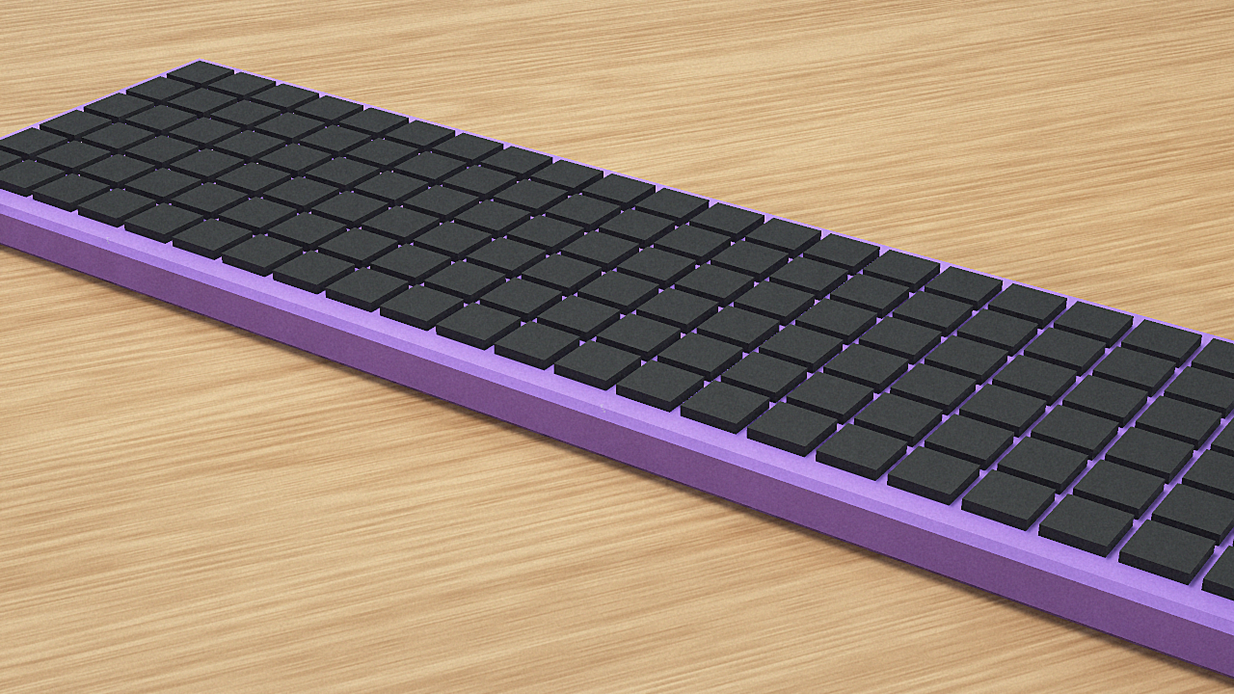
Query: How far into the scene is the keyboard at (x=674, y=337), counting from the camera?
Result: 56.1 cm
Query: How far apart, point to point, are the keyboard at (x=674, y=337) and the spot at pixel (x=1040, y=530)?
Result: 12.2 cm
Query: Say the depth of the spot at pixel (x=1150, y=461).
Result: 50.5 cm
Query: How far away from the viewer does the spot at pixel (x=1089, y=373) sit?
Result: 55.0 cm
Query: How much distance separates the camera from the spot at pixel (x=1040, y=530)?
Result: 48.0 cm
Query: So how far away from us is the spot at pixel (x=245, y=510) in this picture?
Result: 51.3 cm
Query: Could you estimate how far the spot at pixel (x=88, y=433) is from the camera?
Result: 54.4 cm
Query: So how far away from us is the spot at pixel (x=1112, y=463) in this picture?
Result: 50.4 cm
